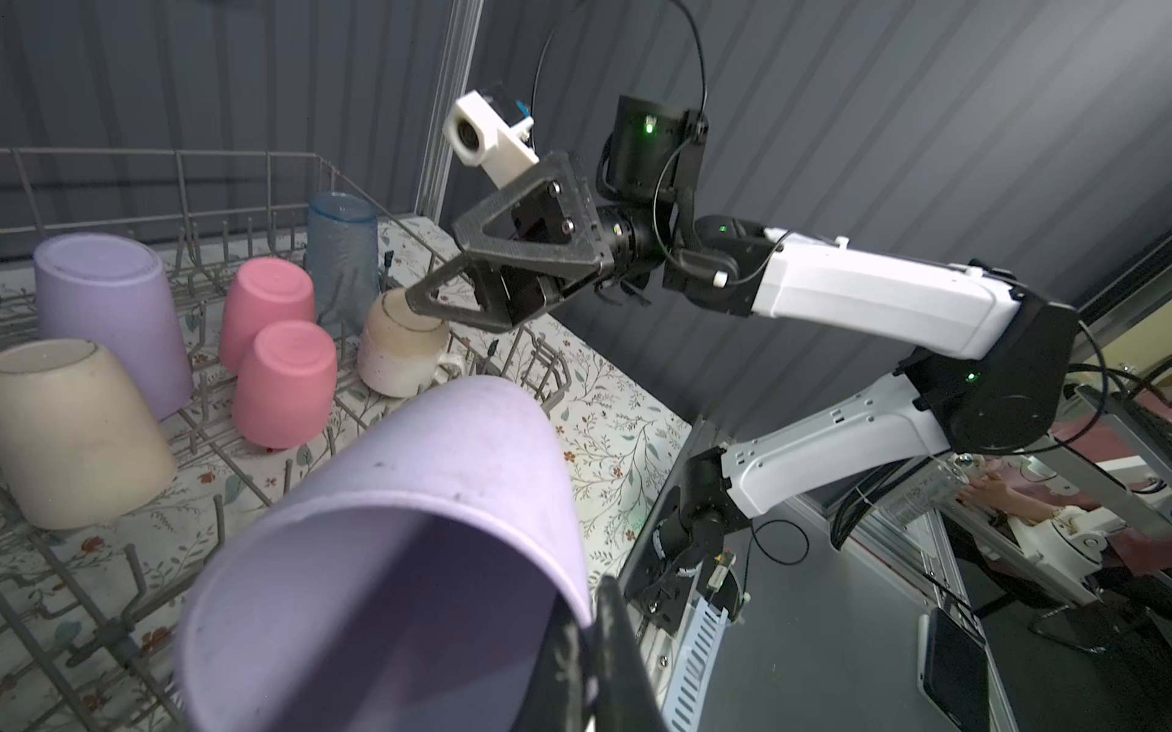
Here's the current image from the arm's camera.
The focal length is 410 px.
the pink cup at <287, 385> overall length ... 117 millimetres
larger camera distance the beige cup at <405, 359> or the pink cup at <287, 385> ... The beige cup
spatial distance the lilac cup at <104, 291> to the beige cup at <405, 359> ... 219 millimetres
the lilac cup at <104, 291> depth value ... 284 millimetres
